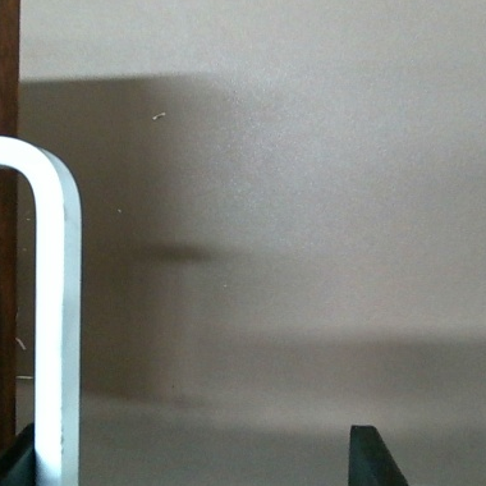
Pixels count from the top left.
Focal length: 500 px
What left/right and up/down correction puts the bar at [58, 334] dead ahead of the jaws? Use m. 0.034 left; 0.045 up
